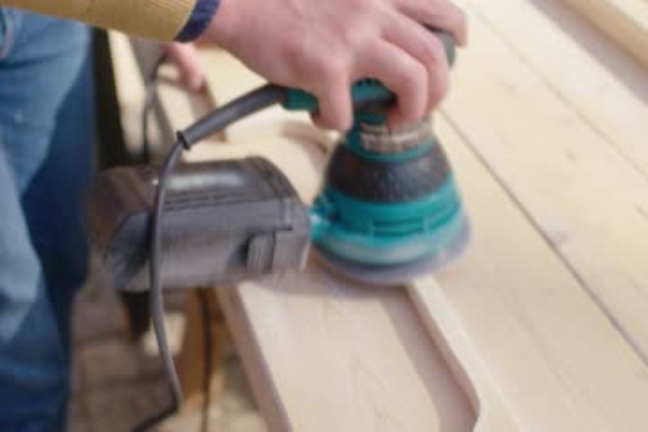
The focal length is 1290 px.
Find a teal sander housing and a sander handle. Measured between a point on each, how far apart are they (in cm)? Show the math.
Teal sander housing: at (387, 200), depth ≈ 98.2 cm
Sander handle: at (362, 87), depth ≈ 92.9 cm
Offset across the image ≈ 8.3 cm
Depth offset = 98.2 − 92.9 = 5.3 cm
Total distance = √(offset across the image² + depth offset²) = √(8.3² + 5.3²) = 9.8 cm
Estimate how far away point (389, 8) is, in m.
0.927
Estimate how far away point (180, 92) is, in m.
1.185
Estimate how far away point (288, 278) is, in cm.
101.0
